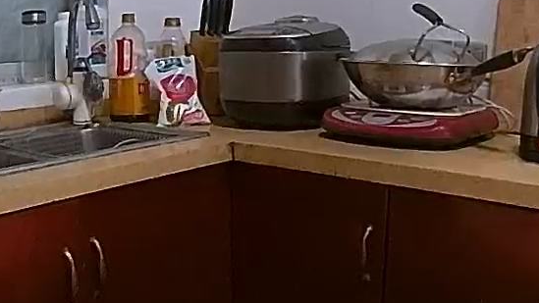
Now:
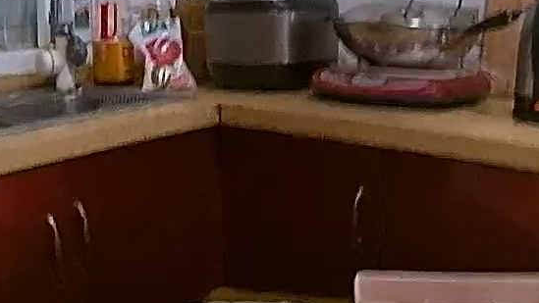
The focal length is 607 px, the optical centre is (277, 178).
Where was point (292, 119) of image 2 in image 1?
[302, 157]
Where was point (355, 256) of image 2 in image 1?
[363, 291]
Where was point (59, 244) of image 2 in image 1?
[75, 278]
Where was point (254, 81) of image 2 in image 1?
[267, 119]
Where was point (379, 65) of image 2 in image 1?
[388, 104]
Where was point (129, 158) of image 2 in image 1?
[144, 194]
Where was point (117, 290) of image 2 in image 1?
out of view
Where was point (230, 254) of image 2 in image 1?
[242, 287]
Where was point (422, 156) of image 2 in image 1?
[429, 195]
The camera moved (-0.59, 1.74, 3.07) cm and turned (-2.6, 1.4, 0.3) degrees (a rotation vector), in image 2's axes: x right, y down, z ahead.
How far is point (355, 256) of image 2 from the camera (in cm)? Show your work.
Same point in image 1: (363, 291)
Lens distortion: small
Without the rotation = (363, 291) rotated by (2.6, -1.4, -0.3) degrees = (348, 262)
Disparity in x = 348 − 355 = -7 px, too small to triangulate
Depth by eye ≈ 108.3 cm
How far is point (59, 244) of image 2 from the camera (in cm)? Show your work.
Same point in image 1: (75, 278)
Lens distortion: too large to triangulate
Depth by eye ≈ 91.2 cm
